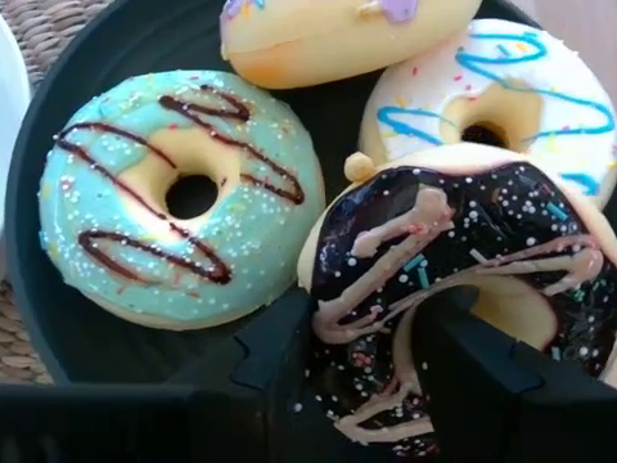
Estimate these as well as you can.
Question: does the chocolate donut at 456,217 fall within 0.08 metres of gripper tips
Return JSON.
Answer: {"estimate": true}

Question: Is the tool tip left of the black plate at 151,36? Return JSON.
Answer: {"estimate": false}

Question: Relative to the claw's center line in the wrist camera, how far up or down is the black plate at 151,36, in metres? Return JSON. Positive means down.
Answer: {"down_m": -0.071}

